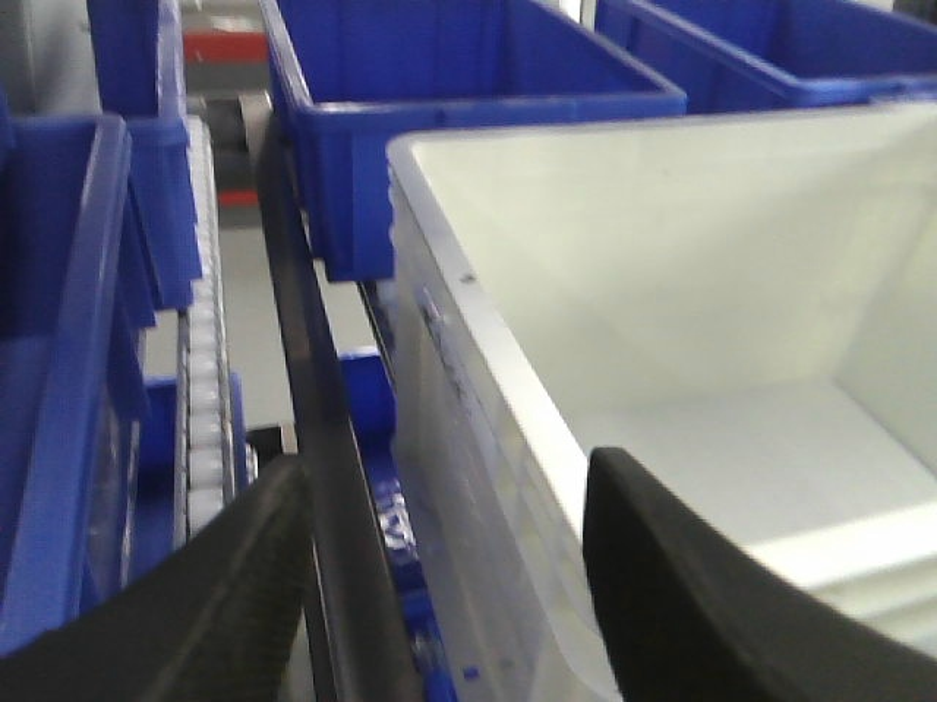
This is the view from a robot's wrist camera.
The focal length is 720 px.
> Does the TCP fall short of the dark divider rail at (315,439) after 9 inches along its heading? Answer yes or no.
yes
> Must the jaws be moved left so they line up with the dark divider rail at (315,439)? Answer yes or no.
yes
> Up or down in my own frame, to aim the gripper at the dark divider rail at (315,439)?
down
